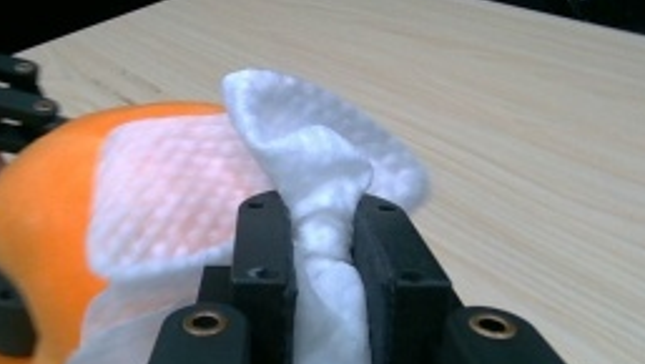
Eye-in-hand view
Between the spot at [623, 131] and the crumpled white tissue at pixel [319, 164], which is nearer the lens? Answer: The crumpled white tissue at pixel [319, 164].
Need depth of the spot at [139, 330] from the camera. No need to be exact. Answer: Approximately 9 centimetres.
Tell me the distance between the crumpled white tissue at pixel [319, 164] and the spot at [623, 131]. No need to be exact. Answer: Approximately 32 centimetres.
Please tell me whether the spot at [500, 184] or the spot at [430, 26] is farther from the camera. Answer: The spot at [430, 26].
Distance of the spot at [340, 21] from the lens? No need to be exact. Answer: Approximately 51 centimetres.
